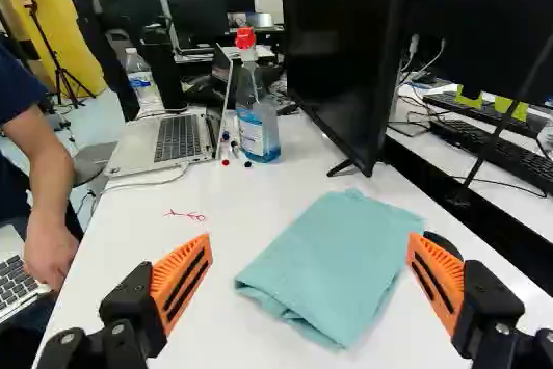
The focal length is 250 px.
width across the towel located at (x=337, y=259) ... 17.5 centimeters
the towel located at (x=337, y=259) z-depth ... 34.4 centimeters
